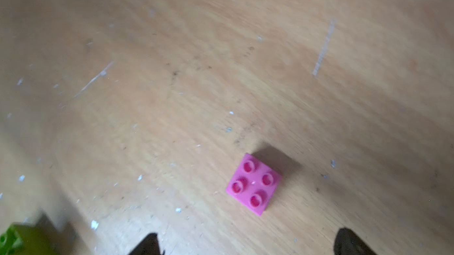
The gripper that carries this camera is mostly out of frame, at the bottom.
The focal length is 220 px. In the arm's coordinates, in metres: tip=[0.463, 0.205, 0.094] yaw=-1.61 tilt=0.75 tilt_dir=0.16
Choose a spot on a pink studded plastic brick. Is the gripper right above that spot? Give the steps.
Pink studded plastic brick: pixel (252, 187)
Going straight down, the gripper lands at: (261, 216)
Error right in the image ~ -0.005 m
Error up in the image ~ 0.021 m
Image right, in the arm's axes = (cos(yaw), sin(yaw)) = (cos(-1.61), sin(-1.61)) = (-0.039, -0.999)
Image up, in the arm's axes = (-sin(yaw), cos(yaw)) = (0.999, -0.039)
Move = error right * image right + error up * image up = -0.005 * (-0.039, -0.999) + 0.021 * (0.999, -0.039) = (0.021, 0.004) m
Target = tip + move = (0.463, 0.205) + (0.021, 0.004) = (0.484, 0.209) m
Distance to move = sqrt(0.021**2 + 0.004**2) = 0.021 m
Lined up (within 0.02 m)? 0.021 >= 0.02, so no
